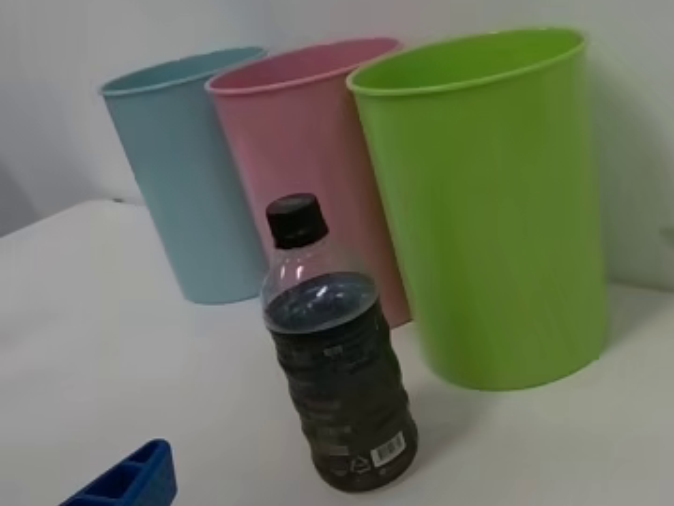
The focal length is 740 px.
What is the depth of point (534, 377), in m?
0.52
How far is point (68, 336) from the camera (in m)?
0.73
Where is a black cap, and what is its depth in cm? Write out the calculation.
Location: (291, 222)
Opposite edges: (269, 229), (321, 212)
Apparent size = sqrt((321 - 269)^2 + (229 - 212)^2) = 55 px
Physical size: about 2.9 cm
Depth = focal length * physical size / apparent size = 740 * 2.9 / 55 = 39.0 cm
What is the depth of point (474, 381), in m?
0.53
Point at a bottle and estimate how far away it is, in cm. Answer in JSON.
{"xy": [332, 338], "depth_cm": 40.8}
